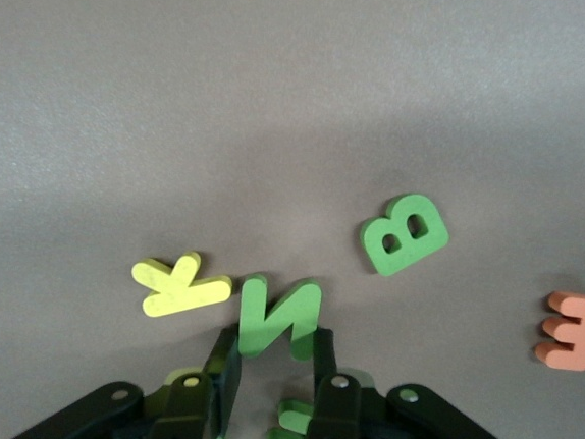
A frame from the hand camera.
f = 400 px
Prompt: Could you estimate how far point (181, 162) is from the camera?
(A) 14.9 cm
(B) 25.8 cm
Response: A

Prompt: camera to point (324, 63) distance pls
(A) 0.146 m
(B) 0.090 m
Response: A

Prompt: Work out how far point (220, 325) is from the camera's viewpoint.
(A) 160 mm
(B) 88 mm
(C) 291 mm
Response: A

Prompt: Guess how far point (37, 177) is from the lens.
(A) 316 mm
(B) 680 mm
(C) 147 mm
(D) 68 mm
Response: C

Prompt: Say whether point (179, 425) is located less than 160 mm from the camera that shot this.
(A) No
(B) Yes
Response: B

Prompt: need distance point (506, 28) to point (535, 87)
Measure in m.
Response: 0.026 m.

